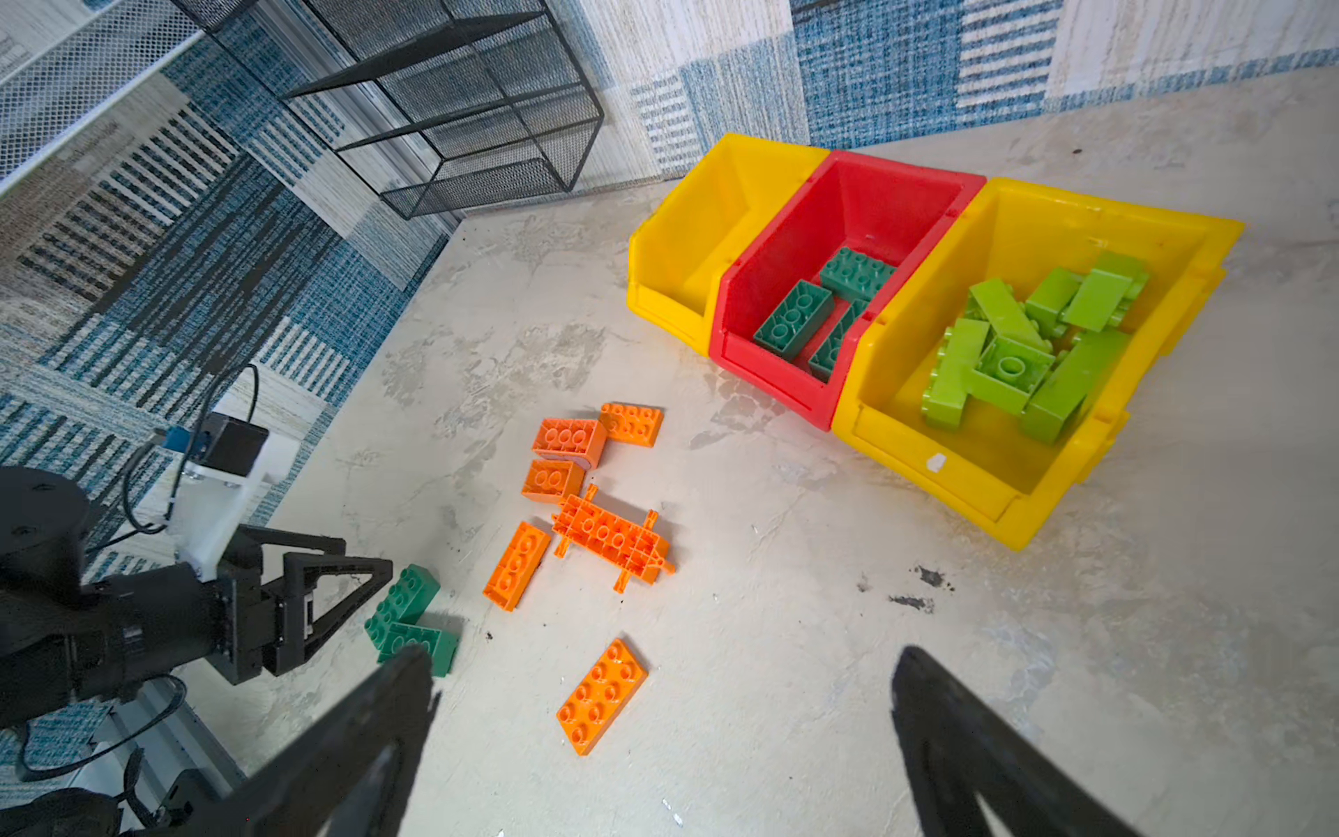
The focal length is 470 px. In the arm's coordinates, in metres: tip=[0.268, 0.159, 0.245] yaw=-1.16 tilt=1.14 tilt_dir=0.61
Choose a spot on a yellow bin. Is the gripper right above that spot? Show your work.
Yellow bin: pixel (1086, 217)
Going straight down, the gripper lands at: (825, 742)
Error right in the image ≈ 0.208 m
Error up in the image ≈ 0.228 m
Image right, in the arm's axes = (cos(yaw), sin(yaw)) = (cos(-1.16), sin(-1.16)) = (0.399, -0.917)
Image up, in the arm's axes = (-sin(yaw), cos(yaw)) = (0.917, 0.399)
Move = error right × image right + error up × image up = 0.208 × (0.399, -0.917) + 0.228 × (0.917, 0.399) = (0.292, -0.100) m
New position = tip + move = (0.268, 0.159) + (0.292, -0.100) = (0.560, 0.059) m
Length of the move = √(0.292² + (-0.100)²) = 0.309 m
Lined up (within 0.02 m)? 0.309 ≥ 0.02, so no
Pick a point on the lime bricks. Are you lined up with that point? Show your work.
Lime bricks: pixel (1015, 354)
Going straight down, the gripper lands at: (825, 742)
Error right in the image ≈ 0.156 m
Error up in the image ≈ 0.175 m
Image right, in the arm's axes = (cos(yaw), sin(yaw)) = (cos(-1.16), sin(-1.16)) = (0.399, -0.917)
Image up, in the arm's axes = (-sin(yaw), cos(yaw)) = (0.917, 0.399)
Move = error right × image right + error up × image up = 0.156 × (0.399, -0.917) + 0.175 × (0.917, 0.399) = (0.223, -0.073) m
New position = tip + move = (0.268, 0.159) + (0.223, -0.073) = (0.491, 0.086) m
Length of the move = √(0.223² + (-0.073)²) = 0.235 m
Lined up (within 0.02 m)? 0.235 ≥ 0.02, so no
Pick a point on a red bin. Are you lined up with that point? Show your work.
Red bin: pixel (869, 189)
Going straight down, the gripper lands at: (825, 742)
Error right in the image ≈ 0.115 m
Error up in the image ≈ 0.334 m
Image right, in the arm's axes = (cos(yaw), sin(yaw)) = (cos(-1.16), sin(-1.16)) = (0.399, -0.917)
Image up, in the arm's axes = (-sin(yaw), cos(yaw)) = (0.917, 0.399)
Move = error right × image right + error up × image up = 0.115 × (0.399, -0.917) + 0.334 × (0.917, 0.399) = (0.352, 0.028) m
New position = tip + move = (0.268, 0.159) + (0.352, 0.028) = (0.620, 0.187) m
Length of the move = √(0.352² + 0.028²) = 0.353 m
Lined up (within 0.02 m)? 0.353 ≥ 0.02, so no
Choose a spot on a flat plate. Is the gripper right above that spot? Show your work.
Flat plate: pixel (602, 696)
Going straight down, the gripper lands at: (825, 742)
Error right in the image ≈ -0.140 m
Error up in the image ≈ 0.029 m
Image right, in the arm's axes = (cos(yaw), sin(yaw)) = (cos(-1.16), sin(-1.16)) = (0.399, -0.917)
Image up, in the arm's axes = (-sin(yaw), cos(yaw)) = (0.917, 0.399)
Move = error right × image right + error up × image up = -0.140 × (0.399, -0.917) + 0.029 × (0.917, 0.399) = (-0.029, 0.140) m
New position = tip + move = (0.268, 0.159) + (-0.029, 0.140) = (0.239, 0.299) m
Length of the move = √((-0.029)² + 0.140²) = 0.143 m
Lined up (within 0.02 m)? 0.143 ≥ 0.02, so no
